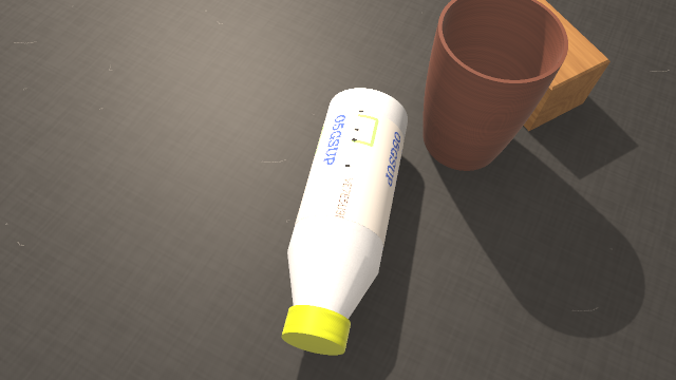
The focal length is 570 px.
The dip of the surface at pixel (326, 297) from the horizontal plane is 22°.
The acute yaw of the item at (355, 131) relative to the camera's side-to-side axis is 78°.
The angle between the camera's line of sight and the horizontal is 60°.
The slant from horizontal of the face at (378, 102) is 13°.
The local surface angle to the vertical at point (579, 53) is 90°.
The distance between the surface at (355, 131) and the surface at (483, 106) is 6.5 cm.
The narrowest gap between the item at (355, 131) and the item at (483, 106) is 1.0 cm.
